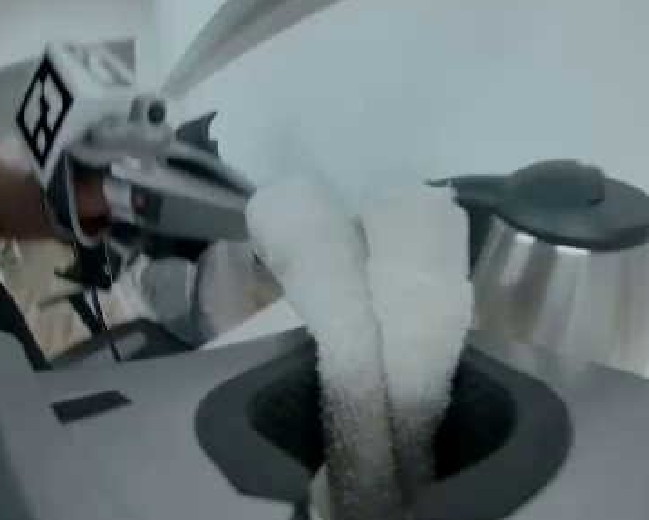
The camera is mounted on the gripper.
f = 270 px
Is it the case that point (223,115) is closer to the camera than the cloth at (361,348)?

nope

How much farther into the scene does point (508,162) lie than point (405,254)? Give it in cm. Use a full sentence.

Subtracting the depth of point (405,254) from that of point (508,162) gives 37.0 centimeters.

21 centimeters — is point (557,138) closer than that to the camera?

nope

